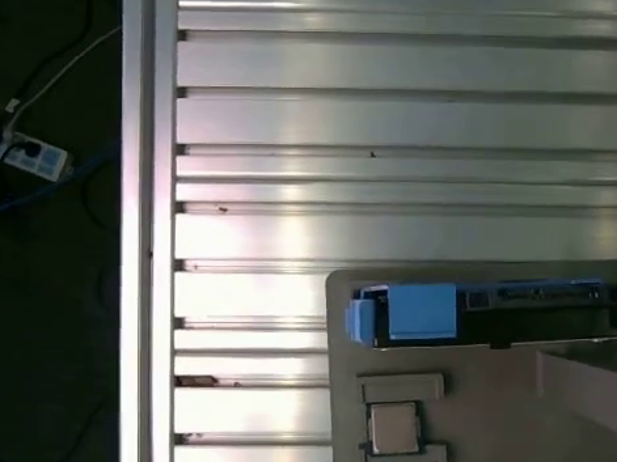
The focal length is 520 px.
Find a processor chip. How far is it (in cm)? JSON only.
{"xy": [392, 428], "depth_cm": 34.2}
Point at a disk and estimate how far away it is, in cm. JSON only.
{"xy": [497, 310], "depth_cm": 20.5}
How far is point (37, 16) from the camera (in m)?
1.179
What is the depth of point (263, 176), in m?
0.361
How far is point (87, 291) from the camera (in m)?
1.167
